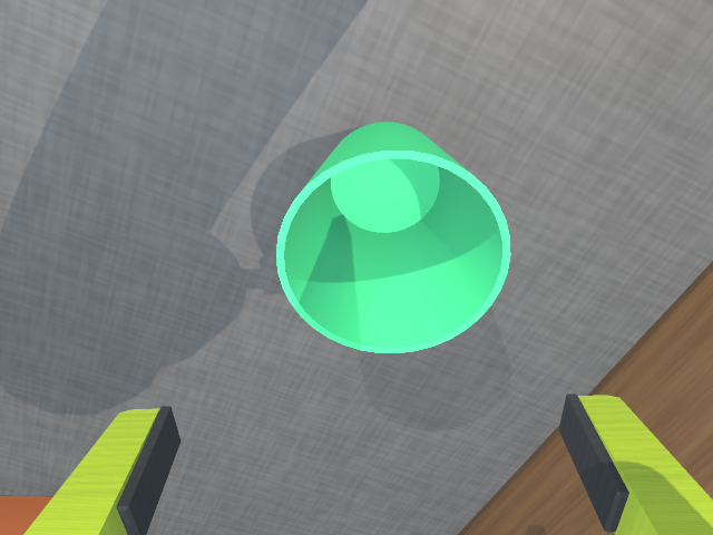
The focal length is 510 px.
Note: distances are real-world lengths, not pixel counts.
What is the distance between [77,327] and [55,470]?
0.493 ft

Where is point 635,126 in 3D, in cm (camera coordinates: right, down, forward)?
(13.8, -7.0, 25.4)

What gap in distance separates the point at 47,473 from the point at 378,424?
0.261 m

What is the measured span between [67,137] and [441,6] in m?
0.194

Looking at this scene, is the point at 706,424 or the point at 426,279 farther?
the point at 706,424

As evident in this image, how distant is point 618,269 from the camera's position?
29.7 centimetres

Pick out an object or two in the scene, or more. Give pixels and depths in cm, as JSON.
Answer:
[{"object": "cup", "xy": [392, 244], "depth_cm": 27.3}]

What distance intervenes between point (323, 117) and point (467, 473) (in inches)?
11.28

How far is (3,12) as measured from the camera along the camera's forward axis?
0.232 meters

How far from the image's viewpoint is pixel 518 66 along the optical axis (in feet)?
0.790

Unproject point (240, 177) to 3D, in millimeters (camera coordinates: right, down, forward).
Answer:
(-61, -47, 271)

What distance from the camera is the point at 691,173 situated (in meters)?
0.266

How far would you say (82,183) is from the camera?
27.4cm

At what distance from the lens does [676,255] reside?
0.292 meters

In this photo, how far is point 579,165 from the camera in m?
0.265

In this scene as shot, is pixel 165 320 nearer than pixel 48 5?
No

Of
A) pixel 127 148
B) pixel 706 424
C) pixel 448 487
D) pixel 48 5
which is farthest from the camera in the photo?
pixel 448 487

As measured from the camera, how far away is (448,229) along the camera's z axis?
250mm
